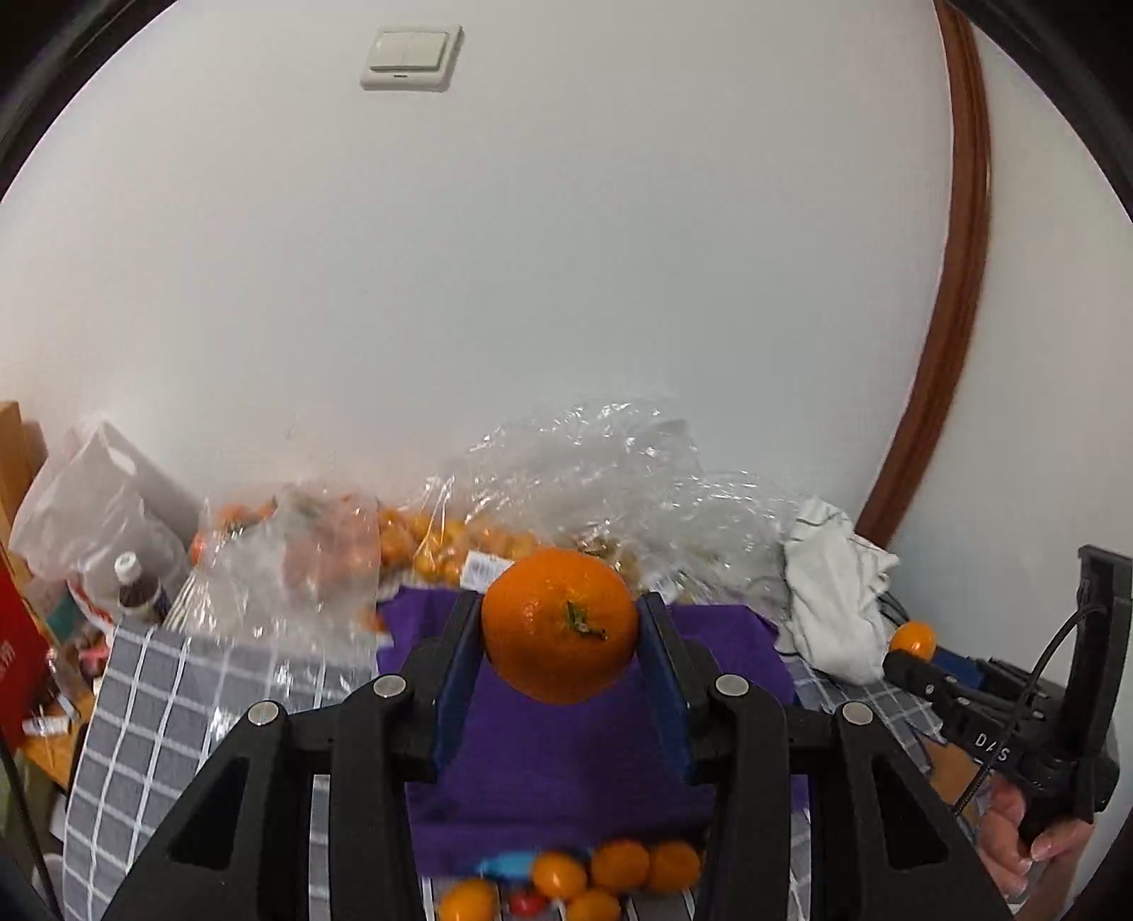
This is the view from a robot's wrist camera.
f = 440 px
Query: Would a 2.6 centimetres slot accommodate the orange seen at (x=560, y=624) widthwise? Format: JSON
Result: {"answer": false}
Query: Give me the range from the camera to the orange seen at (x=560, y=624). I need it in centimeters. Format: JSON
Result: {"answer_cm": 10}
